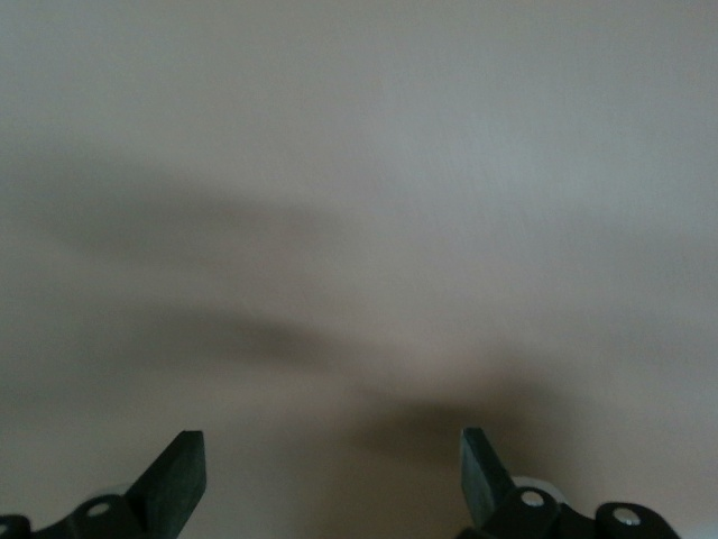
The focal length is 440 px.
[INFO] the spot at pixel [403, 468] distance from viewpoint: 0.28 m
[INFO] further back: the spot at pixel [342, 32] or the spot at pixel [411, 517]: the spot at pixel [411, 517]
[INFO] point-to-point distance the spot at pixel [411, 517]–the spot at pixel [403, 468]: 0.04 m
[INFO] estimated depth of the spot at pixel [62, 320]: 0.24 m
